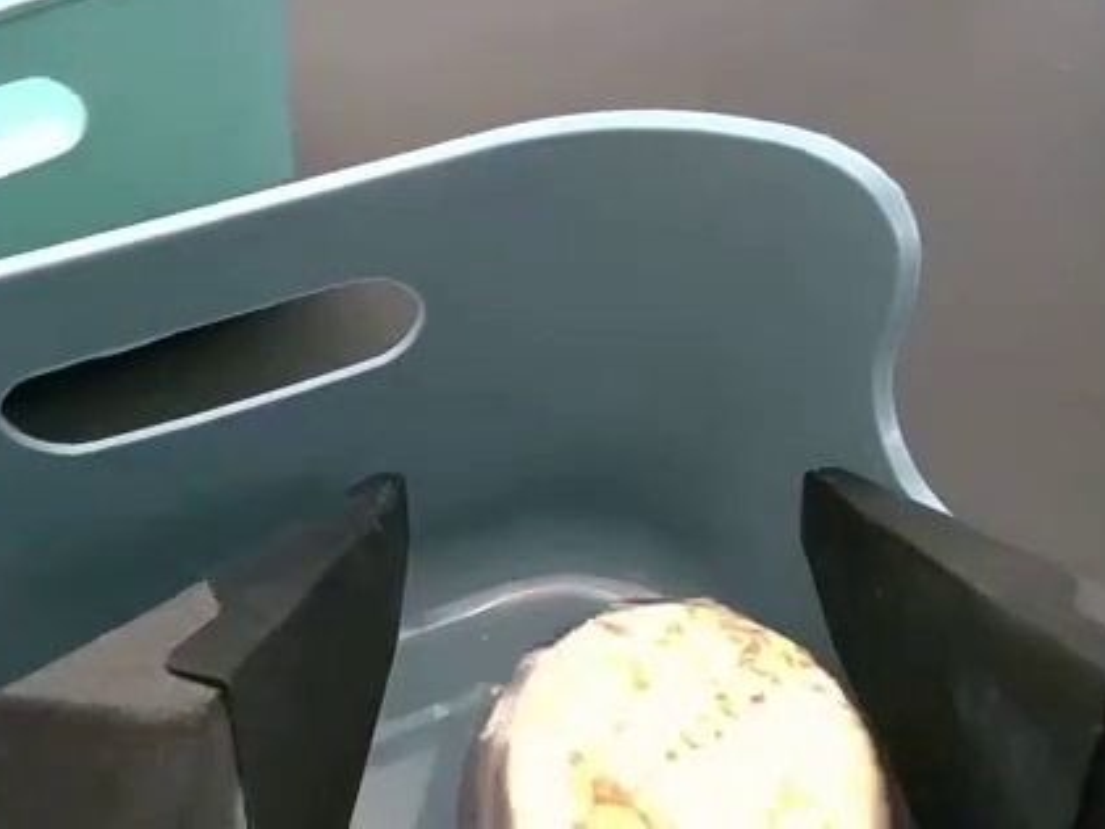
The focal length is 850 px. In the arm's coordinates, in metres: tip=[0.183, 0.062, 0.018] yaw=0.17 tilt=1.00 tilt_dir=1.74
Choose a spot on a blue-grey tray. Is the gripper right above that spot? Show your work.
Blue-grey tray: pixel (539, 334)
Spot straight below the gripper: (582, 625)
Error right in the picture ≈ -0.007 m
Error up in the picture ≈ 0.026 m
Picture right, in the arm's axes = (cos(yaw), sin(yaw)) = (cos(0.17), sin(0.17)) = (0.986, 0.169)
Picture up, in the arm's axes = (-sin(yaw), cos(yaw)) = (-0.169, 0.986)
Move = error right · picture right + error up · picture up = -0.007 · (0.986, 0.169) + 0.026 · (-0.169, 0.986) = (-0.011, 0.024) m
New position = tip + move = (0.183, 0.062) + (-0.011, 0.024) = (0.172, 0.086) m
Length of the move = √((-0.011)² + 0.024²) = 0.026 m
Lined up (within 0.02 m)? 0.026 ≥ 0.02, so no
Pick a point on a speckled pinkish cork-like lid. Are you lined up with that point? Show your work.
Speckled pinkish cork-like lid: pixel (683, 712)
Spot straight below the gripper: (582, 625)
Error right in the picture ≈ 0.004 m
Error up in the picture ≈ -0.031 m
Picture right, in the arm's axes = (cos(yaw), sin(yaw)) = (cos(0.17), sin(0.17)) = (0.986, 0.169)
Picture up, in the arm's axes = (-sin(yaw), cos(yaw)) = (-0.169, 0.986)
Move = error right · picture right + error up · picture up = 0.004 · (0.986, 0.169) + (-0.031) · (-0.169, 0.986) = (0.009, -0.030) m
New position = tip + move = (0.183, 0.062) + (0.009, -0.030) = (0.192, 0.032) m
Length of the move = √(0.009² + (-0.030)²) = 0.031 m
Lined up (within 0.02 m)? 0.031 ≥ 0.02, so no
